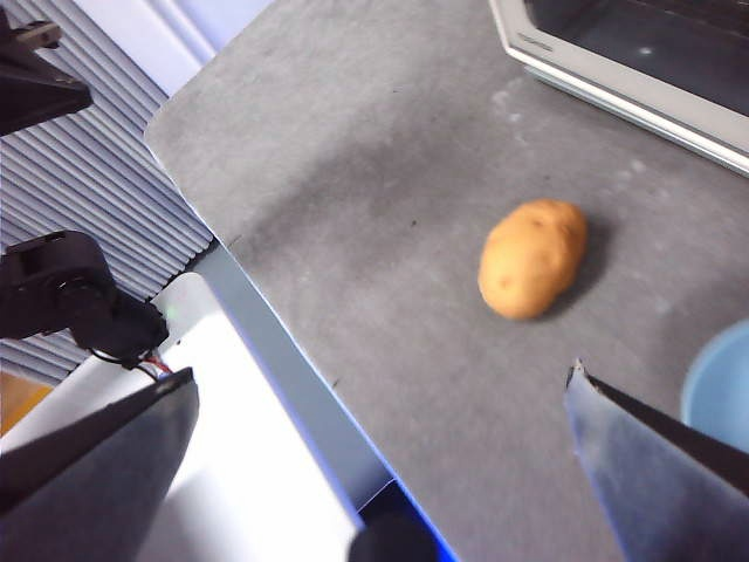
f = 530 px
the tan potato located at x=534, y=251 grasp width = 6.5 centimeters
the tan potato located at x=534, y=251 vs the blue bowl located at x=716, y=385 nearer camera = The blue bowl
